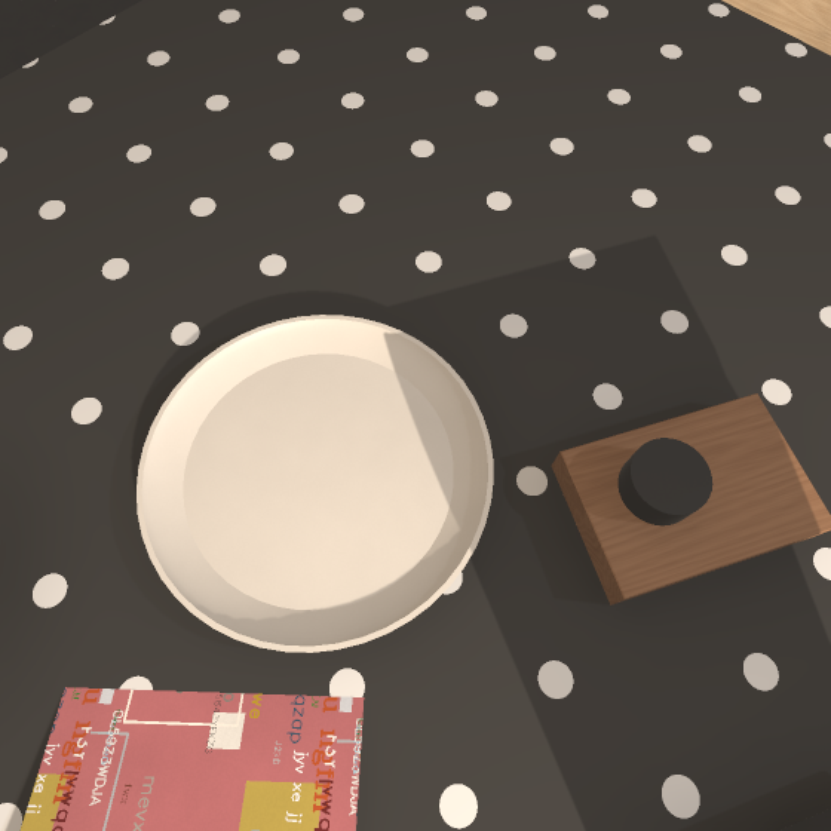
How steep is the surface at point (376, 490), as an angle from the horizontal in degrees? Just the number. 0
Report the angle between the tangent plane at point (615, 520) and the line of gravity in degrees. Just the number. 90
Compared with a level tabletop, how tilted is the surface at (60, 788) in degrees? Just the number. 9
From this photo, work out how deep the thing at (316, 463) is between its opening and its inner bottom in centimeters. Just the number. 0.9
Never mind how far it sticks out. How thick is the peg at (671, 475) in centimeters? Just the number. 3.1
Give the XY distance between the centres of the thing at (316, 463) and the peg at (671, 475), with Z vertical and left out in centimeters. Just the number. 14.0
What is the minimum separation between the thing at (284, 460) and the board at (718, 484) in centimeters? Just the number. 2.7
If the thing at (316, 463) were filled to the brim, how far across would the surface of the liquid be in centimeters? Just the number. 14.5
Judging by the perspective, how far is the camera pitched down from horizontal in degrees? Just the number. 66
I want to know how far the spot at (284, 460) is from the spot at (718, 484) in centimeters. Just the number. 18.3
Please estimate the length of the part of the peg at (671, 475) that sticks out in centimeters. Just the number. 1.6
